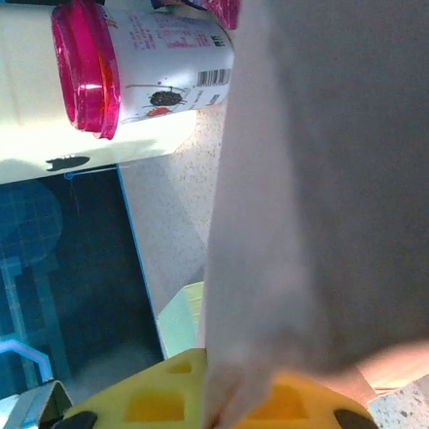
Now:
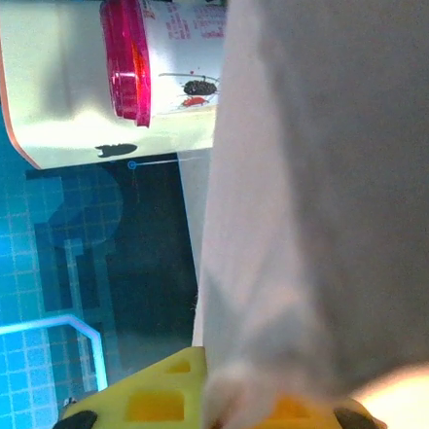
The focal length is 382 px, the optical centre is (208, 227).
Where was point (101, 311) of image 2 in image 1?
[47, 332]
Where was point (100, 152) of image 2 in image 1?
[50, 166]
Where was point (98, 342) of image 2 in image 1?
[47, 366]
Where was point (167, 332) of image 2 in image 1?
[122, 347]
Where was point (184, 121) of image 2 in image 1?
[144, 131]
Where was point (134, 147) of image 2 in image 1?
[87, 159]
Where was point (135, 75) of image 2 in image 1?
[103, 86]
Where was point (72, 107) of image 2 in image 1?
[21, 120]
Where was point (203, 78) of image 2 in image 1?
[170, 88]
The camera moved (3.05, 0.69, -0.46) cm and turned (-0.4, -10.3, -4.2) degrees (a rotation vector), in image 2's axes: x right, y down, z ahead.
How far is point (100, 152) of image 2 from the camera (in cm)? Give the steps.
In image 1: (50, 166)
Lens distortion: small
Corrected for the turn = (50, 166) rotated by (0.4, 10.3, 4.2) degrees = (130, 158)
Disparity in x = 130 - 100 = 30 px
Pixels from centre = 130 - 208 = -78 px
Depth = (focal length * move right - pixels from centre * move ahead) / disparity = (382 * 3.05 - (-78) * (-0.46)) / 30 = (1165.1 - 35.88) / 30 = 1129.22 / 30 = 37.6 cm
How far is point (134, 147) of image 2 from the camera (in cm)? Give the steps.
In image 1: (87, 159)
Lens distortion: small
Corrected for the turn = (87, 159) rotated by (0.4, 10.3, 4.2) degrees = (164, 153)
Disparity in x = 164 - 134 = 30 px
Pixels from centre = 164 - 208 = -44 px
Depth = (focal length * move right - pixels from centre * move ahead) / disparity = (382 * 3.05 - (-44) * (-0.46)) / 30 = (1165.1 - 20.24) / 30 = 1144.86 / 30 = 38.2 cm
